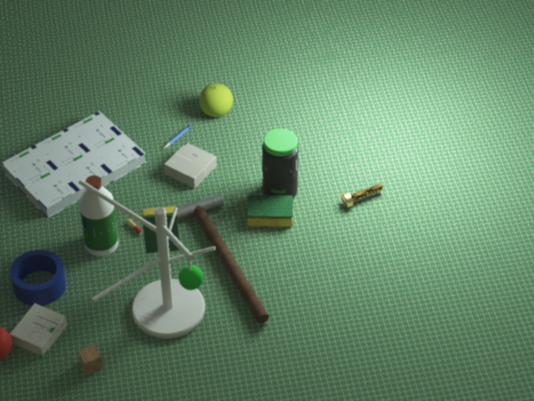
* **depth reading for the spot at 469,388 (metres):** 2.5
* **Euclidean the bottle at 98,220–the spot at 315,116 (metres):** 0.6
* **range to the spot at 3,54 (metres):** 3.1
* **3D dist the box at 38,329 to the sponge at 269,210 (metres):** 0.5
